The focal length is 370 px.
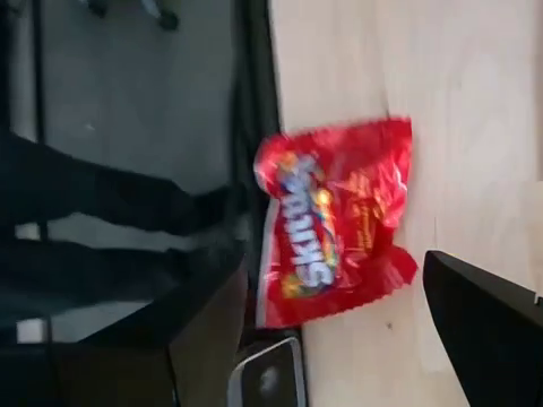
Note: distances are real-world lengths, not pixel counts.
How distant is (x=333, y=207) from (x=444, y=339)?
0.229 feet

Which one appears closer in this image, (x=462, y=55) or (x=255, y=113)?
(x=462, y=55)

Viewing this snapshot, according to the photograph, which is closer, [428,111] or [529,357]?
[529,357]

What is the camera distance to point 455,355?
0.276ft

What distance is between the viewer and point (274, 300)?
15.9 centimetres

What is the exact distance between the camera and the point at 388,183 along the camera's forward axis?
141 millimetres

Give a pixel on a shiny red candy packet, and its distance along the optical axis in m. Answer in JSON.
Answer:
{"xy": [332, 221], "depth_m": 0.148}

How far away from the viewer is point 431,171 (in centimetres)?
14.5

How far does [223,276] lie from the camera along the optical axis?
0.289 ft

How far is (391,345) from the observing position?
5.87 inches

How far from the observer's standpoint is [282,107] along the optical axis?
0.590ft

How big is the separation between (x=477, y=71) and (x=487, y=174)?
1.64 inches

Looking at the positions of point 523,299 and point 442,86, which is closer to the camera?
point 523,299

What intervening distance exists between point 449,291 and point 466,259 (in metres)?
0.062

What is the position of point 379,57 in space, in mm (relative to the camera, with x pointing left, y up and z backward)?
(-48, 65, -158)

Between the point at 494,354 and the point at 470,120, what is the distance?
3.98 inches

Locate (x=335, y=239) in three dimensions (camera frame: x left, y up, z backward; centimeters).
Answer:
(-2.6, -1.5, -14.8)

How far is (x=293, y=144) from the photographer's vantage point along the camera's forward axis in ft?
0.539
